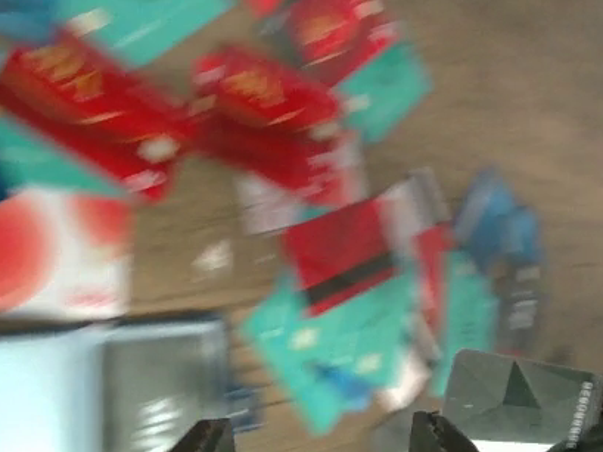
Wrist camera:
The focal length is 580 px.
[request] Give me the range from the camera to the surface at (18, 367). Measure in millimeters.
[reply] 217 millimeters.
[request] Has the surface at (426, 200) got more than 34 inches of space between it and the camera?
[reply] Nope
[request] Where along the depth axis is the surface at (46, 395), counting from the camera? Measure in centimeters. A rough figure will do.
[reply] That's 22 centimeters.
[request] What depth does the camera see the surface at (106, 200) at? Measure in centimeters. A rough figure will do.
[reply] It's 26 centimeters away.
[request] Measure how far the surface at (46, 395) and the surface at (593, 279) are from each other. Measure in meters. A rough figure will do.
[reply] Somewhere around 0.51 meters.
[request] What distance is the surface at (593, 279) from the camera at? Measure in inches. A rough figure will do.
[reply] Roughly 22 inches.
